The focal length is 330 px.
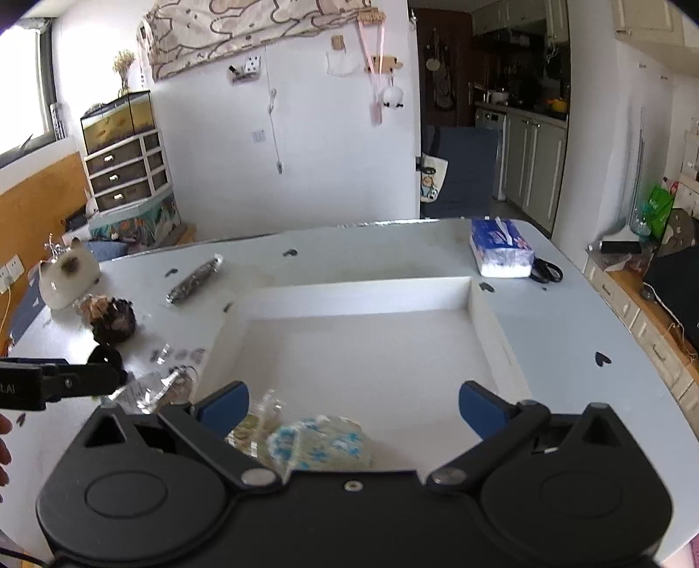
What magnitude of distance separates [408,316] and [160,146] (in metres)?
1.413

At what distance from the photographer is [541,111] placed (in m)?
1.791

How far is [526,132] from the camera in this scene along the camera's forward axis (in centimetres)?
197.9

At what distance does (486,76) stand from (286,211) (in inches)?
115.23

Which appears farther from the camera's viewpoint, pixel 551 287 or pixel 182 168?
pixel 182 168

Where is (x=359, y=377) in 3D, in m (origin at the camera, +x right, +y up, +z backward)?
(0.003, -0.083, -0.359)

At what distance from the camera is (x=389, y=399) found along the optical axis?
0.332m

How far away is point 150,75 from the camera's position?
0.957 meters

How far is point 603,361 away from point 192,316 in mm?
607

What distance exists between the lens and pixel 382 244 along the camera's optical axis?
60.5cm

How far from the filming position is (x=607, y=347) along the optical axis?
35.0 cm

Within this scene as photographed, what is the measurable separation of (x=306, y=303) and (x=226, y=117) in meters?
1.190

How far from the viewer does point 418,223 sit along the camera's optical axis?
67.2cm

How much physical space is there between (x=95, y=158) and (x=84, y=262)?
0.843m

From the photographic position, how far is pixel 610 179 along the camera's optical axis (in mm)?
1258

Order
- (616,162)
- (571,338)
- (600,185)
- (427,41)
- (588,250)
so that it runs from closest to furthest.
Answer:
(571,338), (616,162), (600,185), (588,250), (427,41)

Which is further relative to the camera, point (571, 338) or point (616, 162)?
point (616, 162)

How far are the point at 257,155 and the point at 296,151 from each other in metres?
0.176

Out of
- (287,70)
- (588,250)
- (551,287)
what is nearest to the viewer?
(551,287)

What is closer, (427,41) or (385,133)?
(385,133)

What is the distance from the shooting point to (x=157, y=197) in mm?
1194

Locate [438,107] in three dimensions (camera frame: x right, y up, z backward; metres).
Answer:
(0.866, 2.067, -2.913)

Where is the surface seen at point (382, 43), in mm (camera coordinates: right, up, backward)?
(104, 1038, -988)
